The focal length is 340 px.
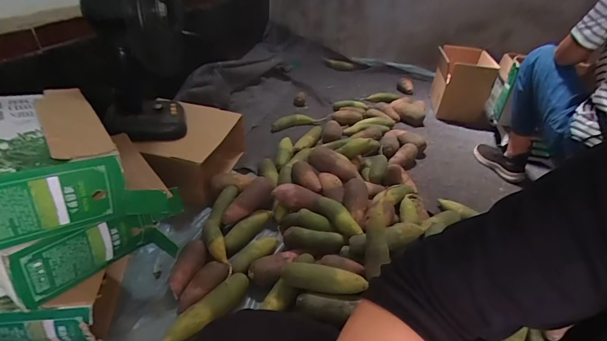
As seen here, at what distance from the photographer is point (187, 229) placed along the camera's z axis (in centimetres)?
102.3

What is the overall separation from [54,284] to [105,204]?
0.19 meters

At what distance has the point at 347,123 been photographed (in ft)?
5.32

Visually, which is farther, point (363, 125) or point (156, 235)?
point (363, 125)

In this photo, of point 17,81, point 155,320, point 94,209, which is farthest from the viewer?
point 17,81

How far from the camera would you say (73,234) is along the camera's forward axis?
63.2cm

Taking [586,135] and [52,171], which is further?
[586,135]

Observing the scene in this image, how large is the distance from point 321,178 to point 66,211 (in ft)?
2.28

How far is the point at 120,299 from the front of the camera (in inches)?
32.30

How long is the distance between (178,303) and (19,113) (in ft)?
1.72

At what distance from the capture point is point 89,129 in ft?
2.01

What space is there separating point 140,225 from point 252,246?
0.28 metres

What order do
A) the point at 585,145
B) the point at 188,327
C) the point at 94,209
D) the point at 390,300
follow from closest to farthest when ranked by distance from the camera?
the point at 390,300 → the point at 94,209 → the point at 188,327 → the point at 585,145

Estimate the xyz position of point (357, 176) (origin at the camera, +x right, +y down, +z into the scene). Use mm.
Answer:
(188, 19, 1183)

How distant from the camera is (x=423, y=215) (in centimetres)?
104.1

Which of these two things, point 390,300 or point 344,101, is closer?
point 390,300

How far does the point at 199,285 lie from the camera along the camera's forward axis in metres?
0.80

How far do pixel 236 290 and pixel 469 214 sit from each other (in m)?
0.74

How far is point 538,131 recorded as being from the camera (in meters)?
1.32

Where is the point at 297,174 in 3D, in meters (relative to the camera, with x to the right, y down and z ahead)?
(-0.020, 0.013, 1.124)

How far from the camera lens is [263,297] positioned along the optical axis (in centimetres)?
82.5

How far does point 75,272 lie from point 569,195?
2.605 feet

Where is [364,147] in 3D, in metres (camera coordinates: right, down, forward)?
(0.236, -0.090, 1.317)
